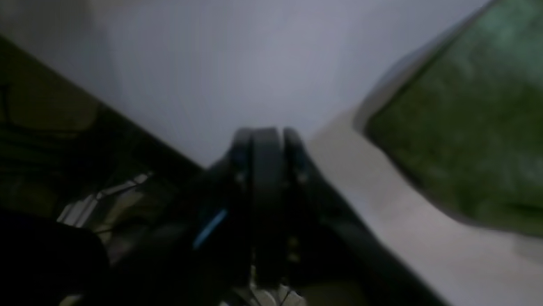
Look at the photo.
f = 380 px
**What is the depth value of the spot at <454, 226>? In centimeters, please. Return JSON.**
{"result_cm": 19.8}

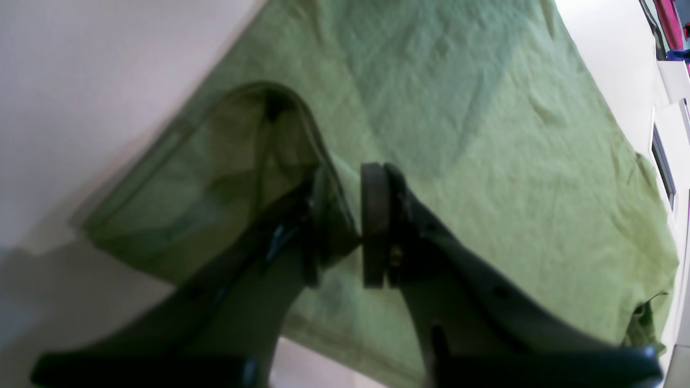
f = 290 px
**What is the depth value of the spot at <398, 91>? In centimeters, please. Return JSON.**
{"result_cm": 17.3}

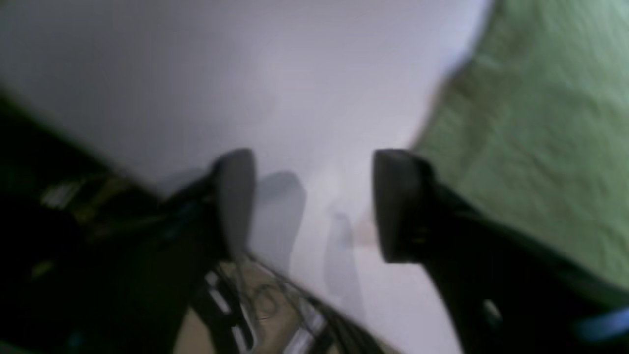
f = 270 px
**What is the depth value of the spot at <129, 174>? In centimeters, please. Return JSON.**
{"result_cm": 15.3}

